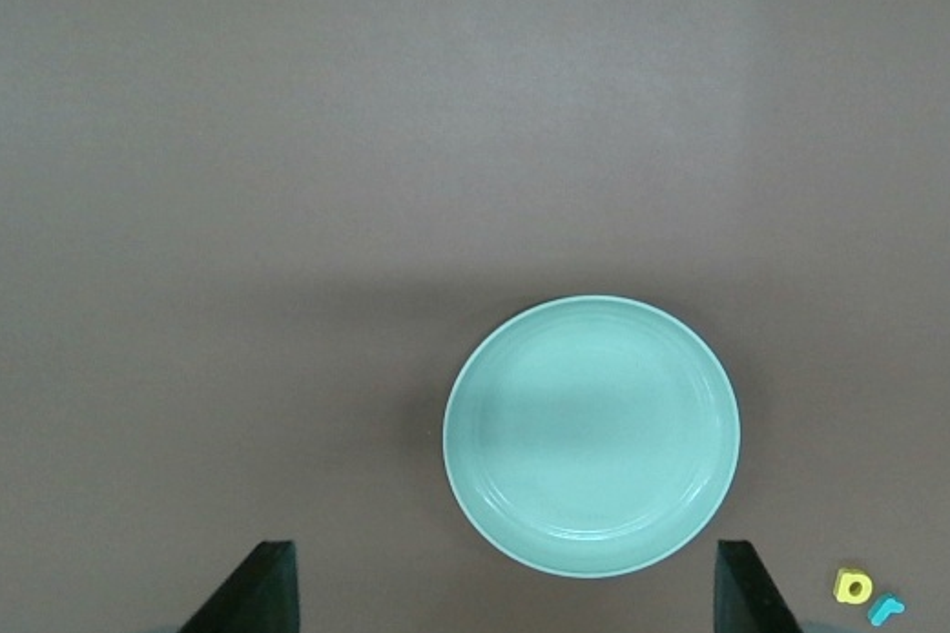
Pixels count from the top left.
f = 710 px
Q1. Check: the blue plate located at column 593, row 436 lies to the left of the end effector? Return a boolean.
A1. false

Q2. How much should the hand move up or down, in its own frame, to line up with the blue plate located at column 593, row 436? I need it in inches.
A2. 3 inches down

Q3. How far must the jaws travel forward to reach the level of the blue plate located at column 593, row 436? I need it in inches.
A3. 13 inches

